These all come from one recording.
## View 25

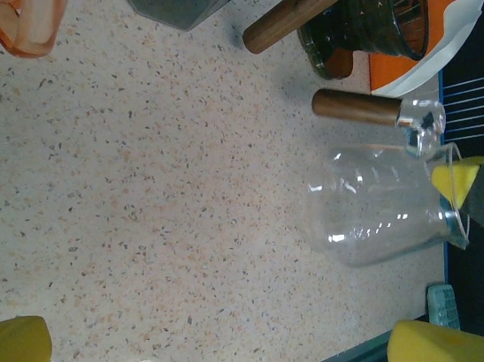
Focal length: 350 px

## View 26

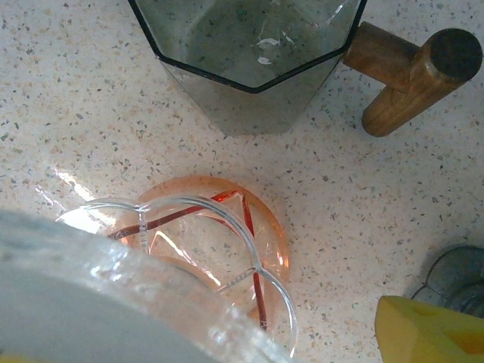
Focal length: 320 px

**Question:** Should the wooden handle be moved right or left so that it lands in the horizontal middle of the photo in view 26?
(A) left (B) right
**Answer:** A

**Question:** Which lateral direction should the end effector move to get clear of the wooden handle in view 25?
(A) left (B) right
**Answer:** A

